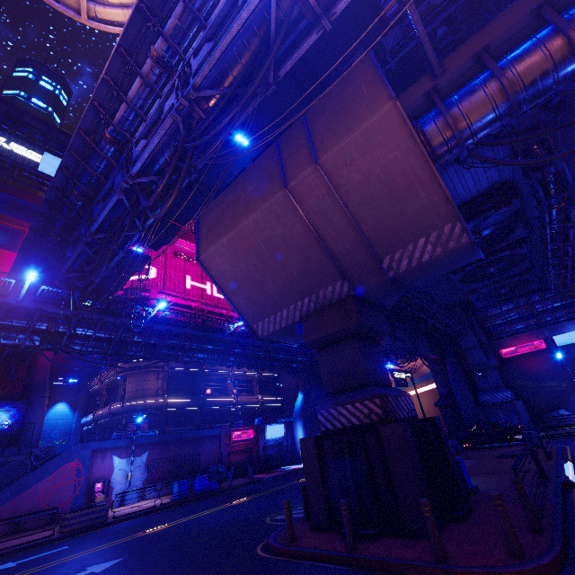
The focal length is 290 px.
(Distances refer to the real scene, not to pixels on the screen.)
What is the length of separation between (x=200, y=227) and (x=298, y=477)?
21319mm

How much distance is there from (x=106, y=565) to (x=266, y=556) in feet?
19.9

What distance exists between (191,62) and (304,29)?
595cm

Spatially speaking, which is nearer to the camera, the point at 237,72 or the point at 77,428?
the point at 237,72

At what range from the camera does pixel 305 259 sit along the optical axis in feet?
37.9

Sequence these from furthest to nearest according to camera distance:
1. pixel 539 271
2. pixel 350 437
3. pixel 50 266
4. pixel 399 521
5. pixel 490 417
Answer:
1. pixel 490 417
2. pixel 50 266
3. pixel 539 271
4. pixel 350 437
5. pixel 399 521

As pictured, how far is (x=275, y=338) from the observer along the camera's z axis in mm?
14914

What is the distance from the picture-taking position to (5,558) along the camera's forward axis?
13.1 meters

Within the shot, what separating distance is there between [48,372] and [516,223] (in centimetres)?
4700

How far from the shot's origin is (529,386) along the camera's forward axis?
29.3m

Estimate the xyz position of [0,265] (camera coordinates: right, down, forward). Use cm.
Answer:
(-3348, -257, 3353)

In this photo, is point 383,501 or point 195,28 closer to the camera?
point 383,501

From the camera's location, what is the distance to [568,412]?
26.3m

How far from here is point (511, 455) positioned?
16.2 meters

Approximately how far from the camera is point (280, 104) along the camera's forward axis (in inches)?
628

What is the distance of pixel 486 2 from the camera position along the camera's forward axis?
44469 mm

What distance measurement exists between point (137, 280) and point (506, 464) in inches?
1528

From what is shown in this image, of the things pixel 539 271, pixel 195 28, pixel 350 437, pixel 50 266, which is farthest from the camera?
pixel 50 266

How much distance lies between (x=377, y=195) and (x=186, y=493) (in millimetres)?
23801

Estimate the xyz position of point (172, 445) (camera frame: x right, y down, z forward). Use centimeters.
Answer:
(-1071, 1475, 2689)

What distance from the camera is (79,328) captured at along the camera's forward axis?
19953 millimetres

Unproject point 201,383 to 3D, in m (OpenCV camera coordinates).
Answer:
(-11.36, 12.67, 38.06)

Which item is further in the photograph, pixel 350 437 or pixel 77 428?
pixel 77 428
